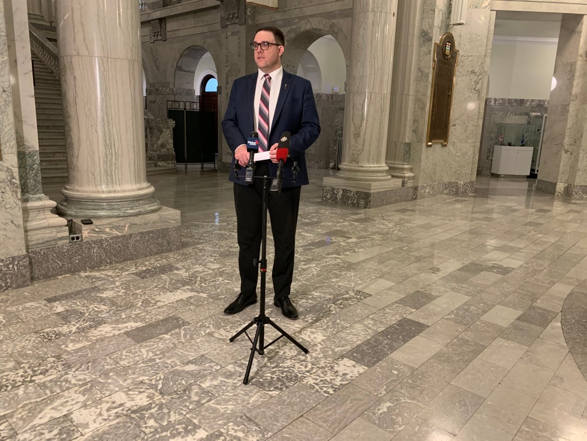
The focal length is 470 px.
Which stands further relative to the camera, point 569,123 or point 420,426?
point 569,123

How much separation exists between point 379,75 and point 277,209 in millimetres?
5522

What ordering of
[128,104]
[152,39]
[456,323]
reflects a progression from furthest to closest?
1. [152,39]
2. [128,104]
3. [456,323]

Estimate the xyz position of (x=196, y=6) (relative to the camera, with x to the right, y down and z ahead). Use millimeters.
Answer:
(-2853, -6273, 13711)

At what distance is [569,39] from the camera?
10.5 meters

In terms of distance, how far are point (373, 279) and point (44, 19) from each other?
14.9 metres

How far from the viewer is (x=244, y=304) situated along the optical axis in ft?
12.0

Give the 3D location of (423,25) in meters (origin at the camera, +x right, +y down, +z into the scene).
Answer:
(2.56, -3.81, 9.15)

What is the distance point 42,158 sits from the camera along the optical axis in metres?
9.80

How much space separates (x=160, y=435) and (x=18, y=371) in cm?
112

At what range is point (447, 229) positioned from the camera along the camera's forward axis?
696 centimetres

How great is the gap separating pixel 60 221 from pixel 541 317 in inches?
167

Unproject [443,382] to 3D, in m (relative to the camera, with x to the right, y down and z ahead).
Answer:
(0.90, 0.97, 2.79)

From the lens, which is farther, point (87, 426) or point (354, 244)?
point (354, 244)

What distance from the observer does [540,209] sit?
8977 mm

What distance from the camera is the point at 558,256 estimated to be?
566 centimetres

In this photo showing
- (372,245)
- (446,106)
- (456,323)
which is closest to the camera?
(456,323)

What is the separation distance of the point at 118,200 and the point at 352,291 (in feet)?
8.26

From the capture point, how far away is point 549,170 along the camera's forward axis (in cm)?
1112

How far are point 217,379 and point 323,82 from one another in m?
15.4

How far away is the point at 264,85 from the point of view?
3.20 metres

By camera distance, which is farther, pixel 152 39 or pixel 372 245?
pixel 152 39

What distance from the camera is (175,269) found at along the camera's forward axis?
4605 millimetres
